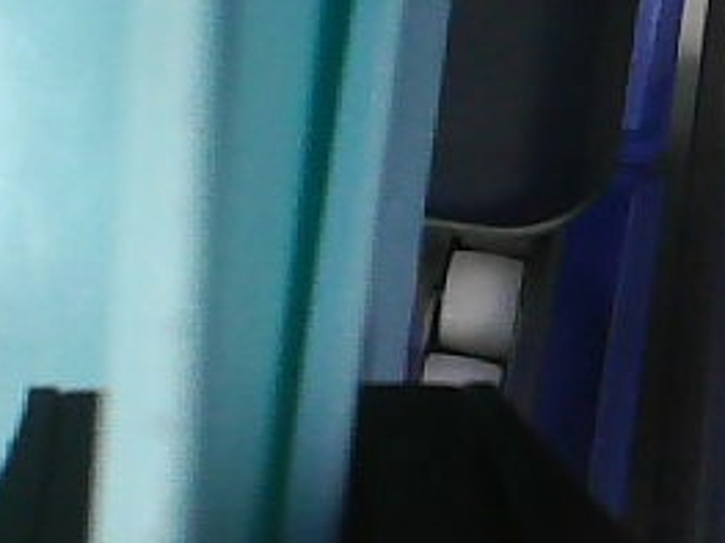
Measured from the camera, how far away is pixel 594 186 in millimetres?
426

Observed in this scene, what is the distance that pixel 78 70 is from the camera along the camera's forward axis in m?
0.176

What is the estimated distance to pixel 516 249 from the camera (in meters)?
0.432

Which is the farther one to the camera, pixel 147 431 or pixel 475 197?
pixel 475 197

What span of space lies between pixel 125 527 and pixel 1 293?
0.113 metres

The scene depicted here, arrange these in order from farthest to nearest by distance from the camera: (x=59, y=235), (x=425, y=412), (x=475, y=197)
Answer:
(x=475, y=197) > (x=59, y=235) > (x=425, y=412)

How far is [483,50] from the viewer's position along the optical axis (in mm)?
440

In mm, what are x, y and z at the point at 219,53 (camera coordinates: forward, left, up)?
(79, 8, 13)

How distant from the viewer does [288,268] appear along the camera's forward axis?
96mm

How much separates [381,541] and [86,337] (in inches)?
4.04

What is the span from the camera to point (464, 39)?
1.447ft

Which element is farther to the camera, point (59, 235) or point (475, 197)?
point (475, 197)

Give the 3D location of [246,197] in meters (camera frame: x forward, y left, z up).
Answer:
(0.088, 0.007, 0.005)

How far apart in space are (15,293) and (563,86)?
0.281 metres

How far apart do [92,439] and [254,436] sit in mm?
13

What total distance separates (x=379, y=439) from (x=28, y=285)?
0.098 metres

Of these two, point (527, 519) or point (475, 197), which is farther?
point (475, 197)

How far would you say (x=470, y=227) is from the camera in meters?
0.421

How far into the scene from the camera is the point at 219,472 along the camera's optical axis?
3.34 inches

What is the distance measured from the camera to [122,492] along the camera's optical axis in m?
0.080

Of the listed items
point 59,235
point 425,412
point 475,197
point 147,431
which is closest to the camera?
point 147,431

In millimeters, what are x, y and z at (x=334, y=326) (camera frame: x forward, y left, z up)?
(96, 2, -4)

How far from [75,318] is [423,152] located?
0.263ft
